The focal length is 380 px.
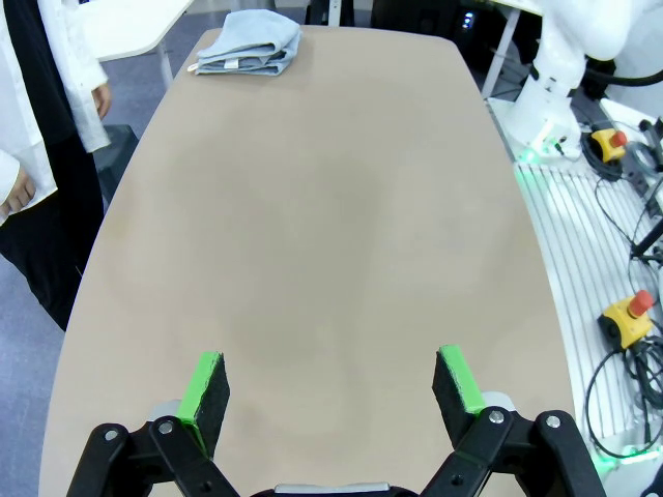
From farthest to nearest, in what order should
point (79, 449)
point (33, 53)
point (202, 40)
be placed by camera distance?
point (202, 40)
point (33, 53)
point (79, 449)

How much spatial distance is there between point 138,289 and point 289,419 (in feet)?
0.751

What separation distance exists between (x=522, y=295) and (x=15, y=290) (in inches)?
75.54

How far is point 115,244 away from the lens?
1.417ft

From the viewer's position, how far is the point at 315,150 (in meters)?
0.530

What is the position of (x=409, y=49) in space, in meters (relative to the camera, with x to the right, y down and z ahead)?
(0.174, -0.449, 0.724)

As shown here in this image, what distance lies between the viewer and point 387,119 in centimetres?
58.0

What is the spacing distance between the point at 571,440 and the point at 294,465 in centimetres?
29.6

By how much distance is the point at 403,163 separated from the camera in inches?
20.74

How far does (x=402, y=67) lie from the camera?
2.219 feet

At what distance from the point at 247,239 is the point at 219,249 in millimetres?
35

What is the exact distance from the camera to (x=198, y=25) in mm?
2542

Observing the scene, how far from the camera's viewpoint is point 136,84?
2.122 metres

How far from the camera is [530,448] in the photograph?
0.273 feet

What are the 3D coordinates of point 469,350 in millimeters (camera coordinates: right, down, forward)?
(153, 104, 382)

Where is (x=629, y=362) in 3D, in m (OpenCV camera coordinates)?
(0.537, 0.193, 0.500)

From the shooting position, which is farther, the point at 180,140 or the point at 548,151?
the point at 548,151

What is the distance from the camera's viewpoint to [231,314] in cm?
39.1

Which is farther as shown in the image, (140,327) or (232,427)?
(140,327)

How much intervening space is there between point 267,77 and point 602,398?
821mm

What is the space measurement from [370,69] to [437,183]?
1.012 ft

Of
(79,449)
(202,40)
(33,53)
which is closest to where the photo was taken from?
(79,449)

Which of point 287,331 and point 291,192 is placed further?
point 291,192
